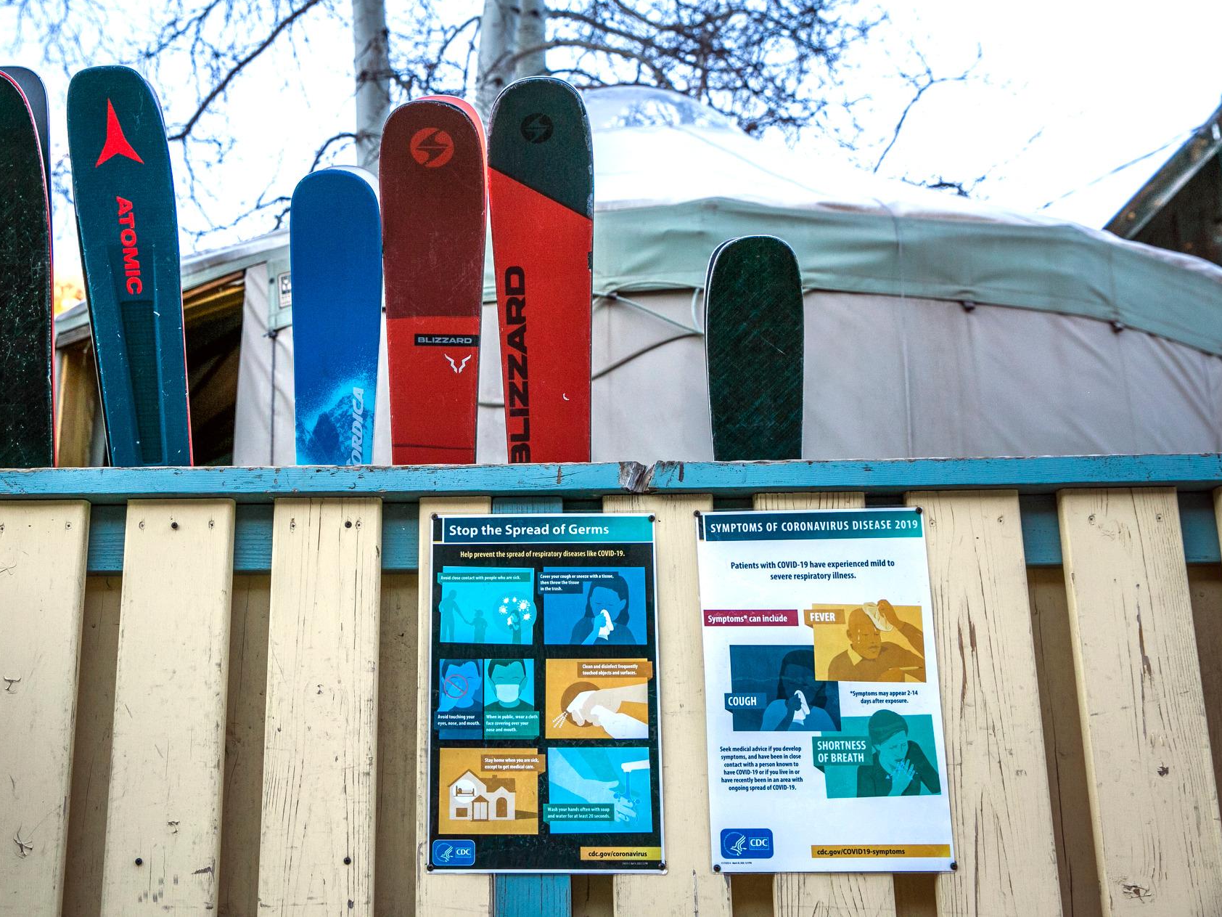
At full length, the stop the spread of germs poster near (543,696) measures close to 38 cm.
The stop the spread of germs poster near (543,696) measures 24 cm across.
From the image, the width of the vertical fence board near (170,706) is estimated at 12 cm.
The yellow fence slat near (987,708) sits 153 cm from the camera.
